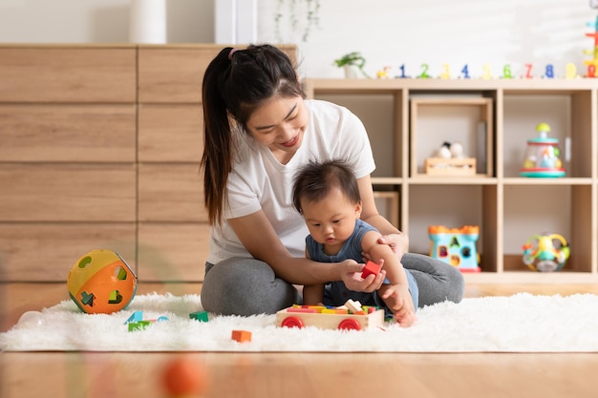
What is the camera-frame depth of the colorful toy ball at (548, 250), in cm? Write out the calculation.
Opposite edges: (522, 252), (570, 252)
Actual size parallel to the image plane ~ 21.8 cm
Apparent size = 570 - 522 = 48 px
Focal length ~ 760 px
Distance from the camera = focal length * actual size / apparent size = 760 * 21.8 / 48 = 345.2 cm
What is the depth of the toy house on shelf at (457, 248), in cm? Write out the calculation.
Opposite edges: (428, 237), (478, 237)
Actual size parallel to the image plane ~ 22.9 cm
Apparent size = 478 - 428 = 50 px
Distance from the camera = focal length * actual size / apparent size = 760 * 22.9 / 50 = 348.1 cm
